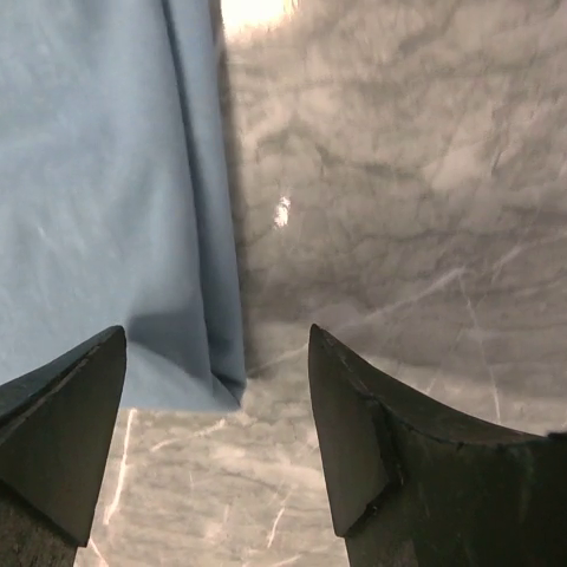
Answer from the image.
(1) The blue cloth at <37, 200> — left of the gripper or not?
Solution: yes
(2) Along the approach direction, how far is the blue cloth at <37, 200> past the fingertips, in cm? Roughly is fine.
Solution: 3
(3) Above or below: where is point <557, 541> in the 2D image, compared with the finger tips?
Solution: below
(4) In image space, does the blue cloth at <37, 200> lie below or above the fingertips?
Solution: above
